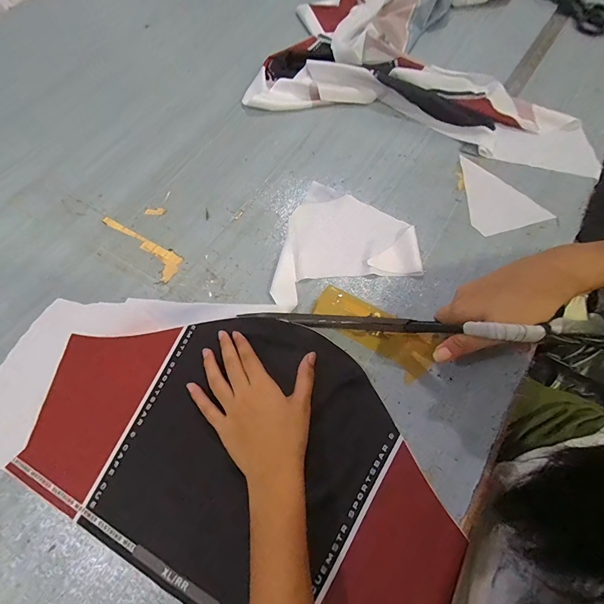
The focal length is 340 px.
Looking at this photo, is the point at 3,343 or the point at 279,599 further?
the point at 3,343

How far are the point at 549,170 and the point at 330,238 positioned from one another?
0.32 m

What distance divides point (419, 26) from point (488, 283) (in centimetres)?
64.4

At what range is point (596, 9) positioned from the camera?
64.1 cm

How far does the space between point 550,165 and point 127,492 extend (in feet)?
2.10

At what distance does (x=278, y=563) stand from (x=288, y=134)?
1.760 ft

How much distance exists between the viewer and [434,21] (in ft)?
2.23

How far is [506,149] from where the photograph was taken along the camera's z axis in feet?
1.62

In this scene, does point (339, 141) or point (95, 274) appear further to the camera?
point (339, 141)

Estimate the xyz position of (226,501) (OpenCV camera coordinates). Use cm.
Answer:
(-7.1, 18.7, 32.1)

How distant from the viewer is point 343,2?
70.4cm

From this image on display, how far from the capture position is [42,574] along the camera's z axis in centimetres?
29.3

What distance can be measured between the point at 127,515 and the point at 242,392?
0.480 ft

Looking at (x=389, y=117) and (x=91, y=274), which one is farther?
(x=389, y=117)

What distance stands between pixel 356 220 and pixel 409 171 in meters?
0.13

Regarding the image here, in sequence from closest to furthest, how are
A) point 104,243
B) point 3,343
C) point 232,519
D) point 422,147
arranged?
point 232,519 → point 3,343 → point 104,243 → point 422,147

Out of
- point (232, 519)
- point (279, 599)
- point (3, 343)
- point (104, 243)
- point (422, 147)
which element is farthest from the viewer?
point (422, 147)

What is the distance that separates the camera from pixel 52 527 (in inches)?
12.06

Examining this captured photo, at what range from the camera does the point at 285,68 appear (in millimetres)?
591

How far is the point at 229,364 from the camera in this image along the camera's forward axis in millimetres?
349

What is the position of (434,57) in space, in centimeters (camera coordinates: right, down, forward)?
(28.3, -52.1, 73.0)

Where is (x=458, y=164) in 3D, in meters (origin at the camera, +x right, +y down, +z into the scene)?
(0.224, -0.197, 0.491)

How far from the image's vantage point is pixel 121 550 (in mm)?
296
